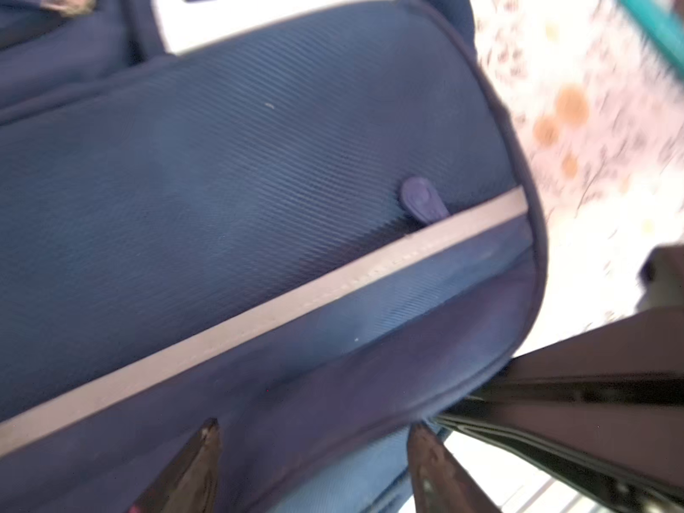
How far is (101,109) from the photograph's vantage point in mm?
100

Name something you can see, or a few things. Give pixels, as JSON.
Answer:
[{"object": "teal stick", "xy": [671, 39]}]

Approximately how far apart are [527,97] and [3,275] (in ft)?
1.226

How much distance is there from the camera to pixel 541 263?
0.351 ft

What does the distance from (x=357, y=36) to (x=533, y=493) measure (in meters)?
0.350

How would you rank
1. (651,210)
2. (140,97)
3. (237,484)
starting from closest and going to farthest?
(237,484) → (140,97) → (651,210)

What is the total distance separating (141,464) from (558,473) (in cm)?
14.6

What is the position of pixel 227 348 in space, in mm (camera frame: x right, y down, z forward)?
(-39, 29, 92)

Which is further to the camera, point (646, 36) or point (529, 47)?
point (646, 36)

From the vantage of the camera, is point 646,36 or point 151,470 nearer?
point 151,470

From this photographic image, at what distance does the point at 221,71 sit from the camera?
0.361ft

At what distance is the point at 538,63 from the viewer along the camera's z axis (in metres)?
0.293

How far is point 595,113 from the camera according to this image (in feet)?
1.011

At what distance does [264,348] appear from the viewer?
9.4 centimetres

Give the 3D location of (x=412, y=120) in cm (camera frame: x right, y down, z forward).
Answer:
(2.7, -5.0, 11.9)

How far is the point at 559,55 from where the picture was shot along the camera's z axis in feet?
0.985

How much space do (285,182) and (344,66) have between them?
5.1 centimetres

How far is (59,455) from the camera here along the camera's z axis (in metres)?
0.078
